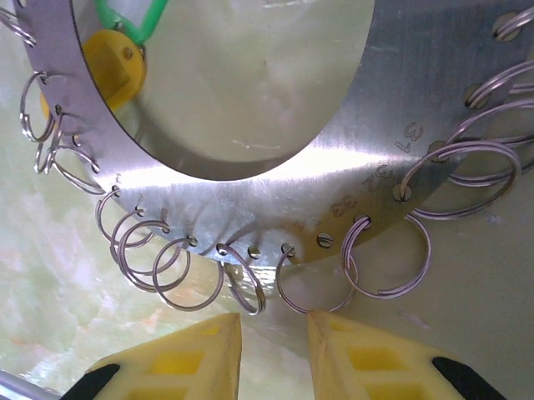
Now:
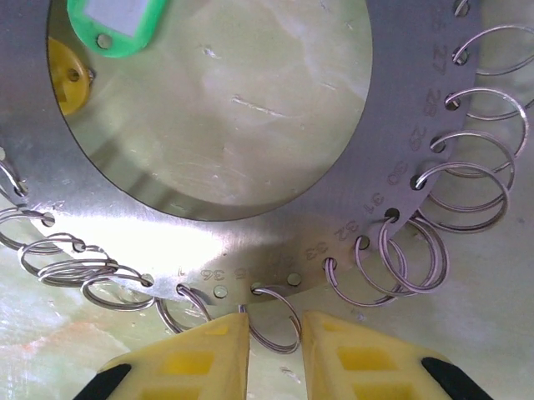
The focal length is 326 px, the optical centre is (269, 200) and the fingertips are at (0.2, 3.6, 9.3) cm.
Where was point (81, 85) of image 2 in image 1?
[136, 61]
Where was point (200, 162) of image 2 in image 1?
[248, 87]
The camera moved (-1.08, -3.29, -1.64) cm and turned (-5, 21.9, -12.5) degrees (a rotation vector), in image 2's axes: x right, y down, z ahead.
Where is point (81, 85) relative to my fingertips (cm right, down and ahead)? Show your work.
Same point in image 1: (136, 61)
Lens distortion: small
Corrected for the turn = (136, 61) rotated by (5, -21.9, 12.5) degrees = (-5, -69)
Shift in y = -69 - 85 = -154 px
Pixels from centre = -69 - 200 = -269 px
Depth = (focal length * move down - pixels from centre * move ahead) / shift = (326 * (-3.29) - (-269) * (-1.64)) / (-154) = (-1072.54 - 441.16) / (-154) = -1513.7 / (-154) = 9.8 cm
Right of the camera = (x - centre x) * depth / focal length = (81 - 269) * 9.8 / 326 = -5.7 cm
Down from the camera = (y - centre y) * depth / focal length = (85 - 200) * 9.8 / 326 = -3.5 cm
From the fingertips = (right, down, depth) - fingertips = (-5.7, -3.5, 9.8) - (0.2, 3.6, 9.3) = (-5.9, -7.1, 0.5) cm
Between the fingers? no
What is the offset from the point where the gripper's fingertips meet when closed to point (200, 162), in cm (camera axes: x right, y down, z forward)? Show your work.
Same point in image 1: (248, 87)
Lens distortion: small
Corrected for the turn = (248, 87) rotated by (5, -21.9, 12.5) degrees = (144, 25)
Shift in y = 25 - 162 = -137 px
Pixels from centre = 25 - 200 = -175 px
Depth = (focal length * move down - pixels from centre * move ahead) / shift = (326 * (-3.29) - (-175) * (-1.64)) / (-137) = (-1072.54 - 287) / (-137) = -1359.54 / (-137) = 9.9 cm
Right of the camera = (x - centre x) * depth / focal length = (200 - 269) * 9.9 / 326 = -2.1 cm
Down from the camera = (y - centre y) * depth / focal length = (162 - 200) * 9.9 / 326 = -1.2 cm
From the fingertips = (right, down, depth) - fingertips = (-2.1, -1.2, 9.9) - (0.2, 3.6, 9.3) = (-2.3, -4.8, 0.6) cm
Between the fingers? no
